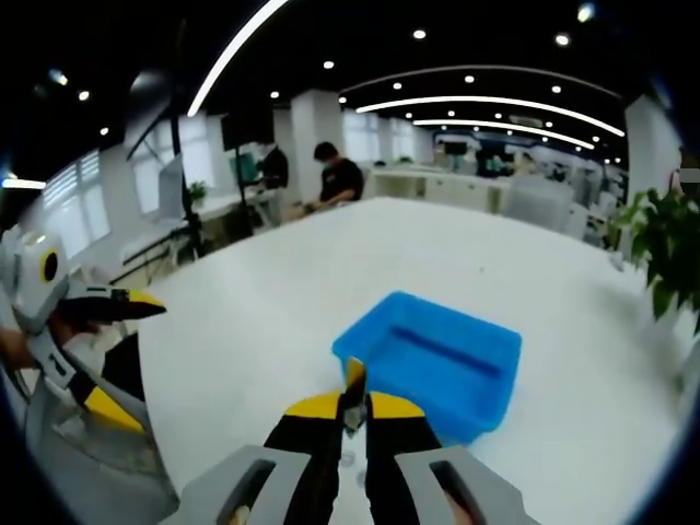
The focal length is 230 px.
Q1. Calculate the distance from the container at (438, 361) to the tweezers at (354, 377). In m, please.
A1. 0.20m

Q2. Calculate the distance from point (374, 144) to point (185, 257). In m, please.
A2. 4.69m

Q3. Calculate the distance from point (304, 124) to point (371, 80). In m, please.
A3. 1.33m

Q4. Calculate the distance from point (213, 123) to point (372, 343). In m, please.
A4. 4.52m

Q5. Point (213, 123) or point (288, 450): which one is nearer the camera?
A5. point (288, 450)

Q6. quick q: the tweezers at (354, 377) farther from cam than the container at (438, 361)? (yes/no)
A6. no

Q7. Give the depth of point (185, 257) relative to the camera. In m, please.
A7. 1.74m

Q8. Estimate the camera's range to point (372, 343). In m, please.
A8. 0.27m

